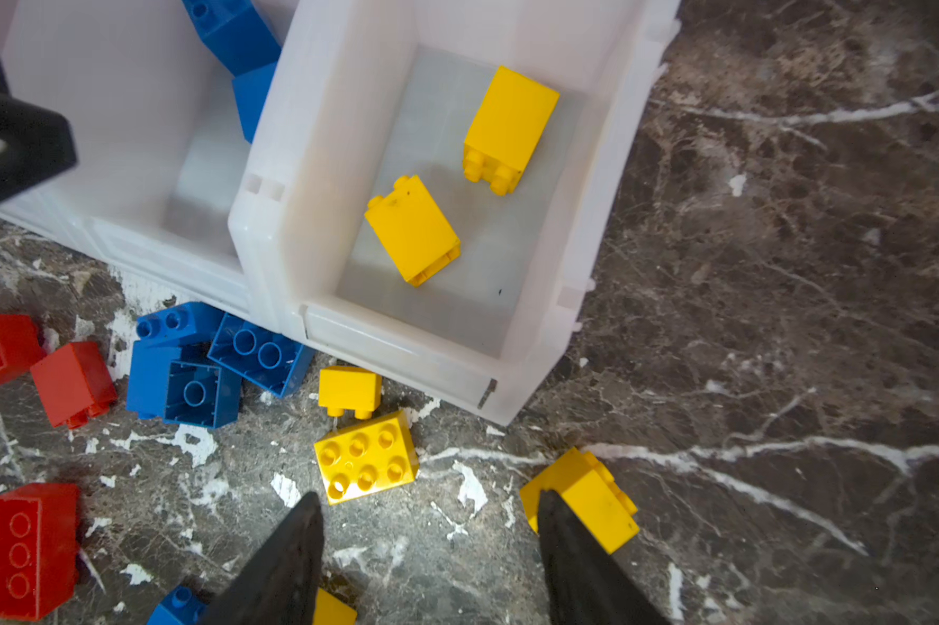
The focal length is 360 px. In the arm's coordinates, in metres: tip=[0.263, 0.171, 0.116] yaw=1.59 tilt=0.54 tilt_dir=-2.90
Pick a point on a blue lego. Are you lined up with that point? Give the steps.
Blue lego: pixel (270, 359)
Spot straight below the gripper: (448, 414)
Error right in the picture ≈ -0.096 m
Error up in the picture ≈ 0.030 m
Picture right, in the arm's axes = (cos(yaw), sin(yaw)) = (cos(1.59), sin(1.59)) = (-0.019, 1.000)
Picture up, in the arm's axes = (-sin(yaw), cos(yaw)) = (-1.000, -0.019)
Move = error right × picture right + error up × picture up = -0.096 × (-0.019, 1.000) + 0.030 × (-1.000, -0.019) = (-0.028, -0.097) m
New position = tip + move = (0.263, 0.171) + (-0.028, -0.097) = (0.235, 0.074) m
Length of the move = √((-0.028)² + (-0.097)²) = 0.101 m
Lined up (within 0.02 m)? 0.101 ≥ 0.02, so no
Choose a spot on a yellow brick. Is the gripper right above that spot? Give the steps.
Yellow brick: pixel (369, 462)
Spot straight below the gripper: (448, 414)
Error right in the picture ≈ -0.040 m
Error up in the picture ≈ -0.020 m
Picture right, in the arm's axes = (cos(yaw), sin(yaw)) = (cos(1.59), sin(1.59)) = (-0.019, 1.000)
Picture up, in the arm's axes = (-sin(yaw), cos(yaw)) = (-1.000, -0.019)
Move = error right × picture right + error up × picture up = -0.040 × (-0.019, 1.000) + (-0.020) × (-1.000, -0.019) = (0.021, -0.040) m
New position = tip + move = (0.263, 0.171) + (0.021, -0.040) = (0.284, 0.131) m
Length of the move = √(0.021² + (-0.040)²) = 0.045 m
Lined up (within 0.02 m)? 0.045 ≥ 0.02, so no
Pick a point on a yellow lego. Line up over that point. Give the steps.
Yellow lego: pixel (510, 121)
Spot straight below the gripper: (448, 414)
Error right in the picture ≈ 0.032 m
Error up in the picture ≈ 0.136 m
Picture right, in the arm's axes = (cos(yaw), sin(yaw)) = (cos(1.59), sin(1.59)) = (-0.019, 1.000)
Picture up, in the arm's axes = (-sin(yaw), cos(yaw)) = (-1.000, -0.019)
Move = error right × picture right + error up × picture up = 0.032 × (-0.019, 1.000) + 0.136 × (-1.000, -0.019) = (-0.137, 0.029) m
New position = tip + move = (0.263, 0.171) + (-0.137, 0.029) = (0.126, 0.200) m
Length of the move = √((-0.137)² + 0.029²) = 0.140 m
Lined up already (within 0.02 m)? 0.140 ≥ 0.02, so no
